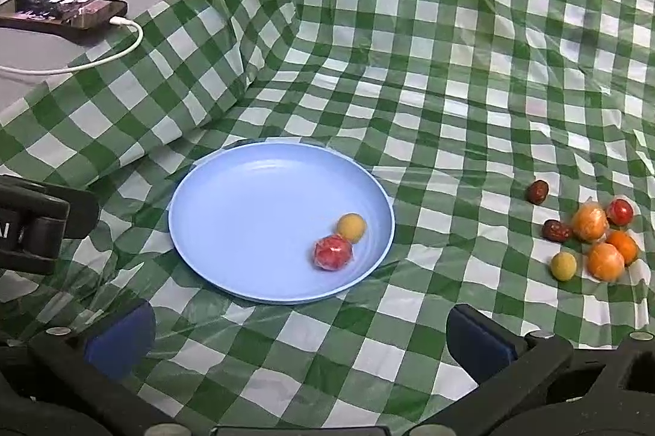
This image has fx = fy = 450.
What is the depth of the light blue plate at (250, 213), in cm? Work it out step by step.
Physical size ≈ 19.9 cm
Edge pixels: (169, 221), (394, 221)
Size in the image = 394 − 169 = 225 px
Distance from the camera = focal length × physical size ÷ size in the image = 450 × 19.9 ÷ 225 = 39.8 cm
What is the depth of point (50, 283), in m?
0.296
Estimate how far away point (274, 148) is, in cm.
46.9
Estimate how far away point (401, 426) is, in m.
0.276
